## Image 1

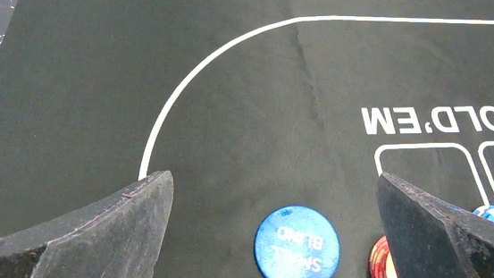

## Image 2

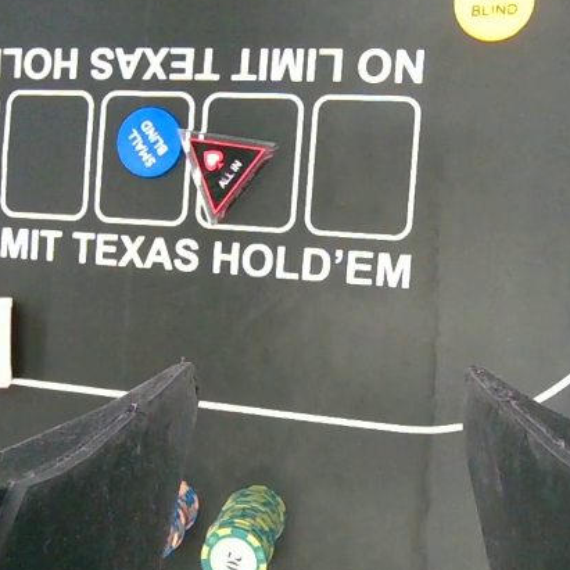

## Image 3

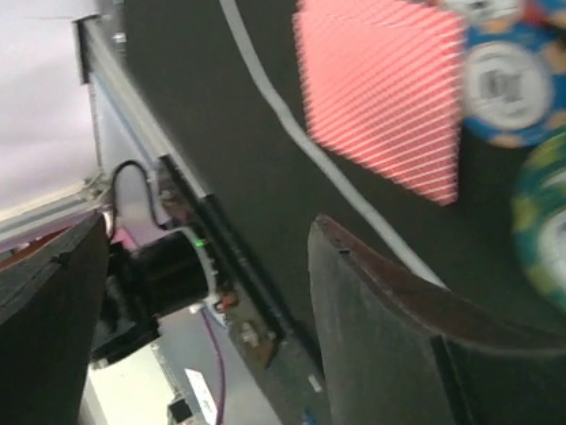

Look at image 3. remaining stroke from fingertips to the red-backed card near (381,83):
7 centimeters
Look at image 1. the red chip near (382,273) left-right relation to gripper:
right
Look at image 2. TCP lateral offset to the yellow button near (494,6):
11 centimeters right
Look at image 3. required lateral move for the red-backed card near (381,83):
right
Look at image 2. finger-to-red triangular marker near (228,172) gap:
26 centimeters
